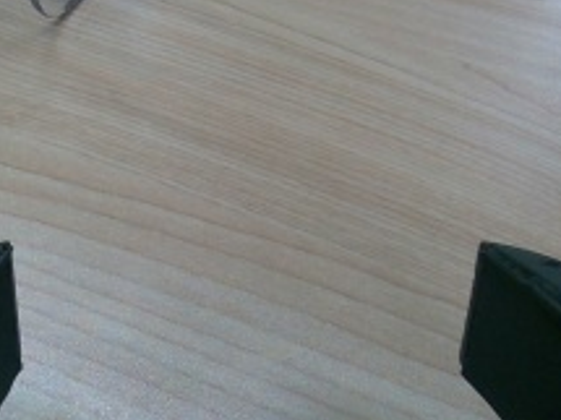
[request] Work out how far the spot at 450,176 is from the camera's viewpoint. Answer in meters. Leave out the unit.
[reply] 0.180
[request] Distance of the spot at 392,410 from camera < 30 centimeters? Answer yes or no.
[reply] Yes.
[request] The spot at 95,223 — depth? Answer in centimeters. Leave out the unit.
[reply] 14.7
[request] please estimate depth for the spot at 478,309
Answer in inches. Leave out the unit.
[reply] 3.8
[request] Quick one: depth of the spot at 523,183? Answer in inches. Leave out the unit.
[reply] 7.2
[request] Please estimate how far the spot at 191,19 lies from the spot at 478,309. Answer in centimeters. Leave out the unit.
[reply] 15.2
